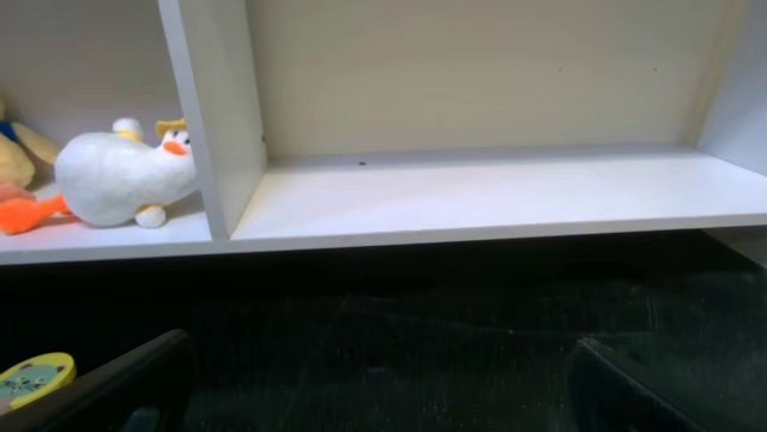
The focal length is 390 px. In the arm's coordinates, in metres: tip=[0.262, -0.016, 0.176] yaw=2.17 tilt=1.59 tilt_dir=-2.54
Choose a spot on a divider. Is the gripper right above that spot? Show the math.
Divider: pixel (206, 23)
Spot straight below the gripper: below the picture
Error right in the picture ≈ -0.127 m
Error up in the picture ≈ 0.237 m
Picture right, in the arm's axes = (cos(yaw), sin(yaw)) = (cos(2.17), sin(2.17)) = (-0.564, 0.826)
Picture up, in the arm's axes = (-sin(yaw), cos(yaw)) = (-0.826, -0.564)
Move = error right * picture right + error up * picture up = -0.127 * (-0.564, 0.826) + 0.237 * (-0.826, -0.564) = (-0.124, -0.239) m
Target = tip + move = (0.262, -0.016) + (-0.124, -0.239) = (0.138, -0.255) m
Length of the move = sqrt((-0.124)^2 + (-0.239)^2) = 0.269 m
Lined up (within 0.02 m)? 0.269 >= 0.02, so no
